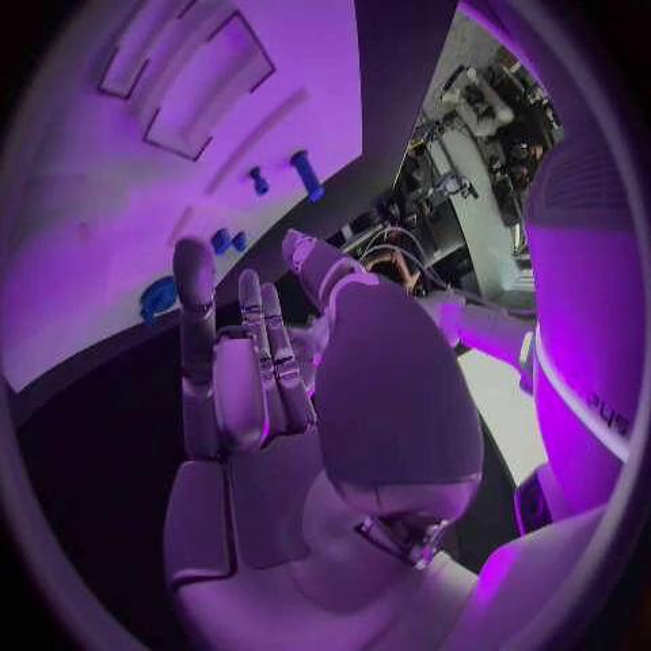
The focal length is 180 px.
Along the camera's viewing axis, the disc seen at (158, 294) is 0.180 m out.
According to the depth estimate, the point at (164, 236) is 0.132 m from the camera.
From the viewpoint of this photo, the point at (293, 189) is 0.221 m away.
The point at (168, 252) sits 0.154 m from the camera.
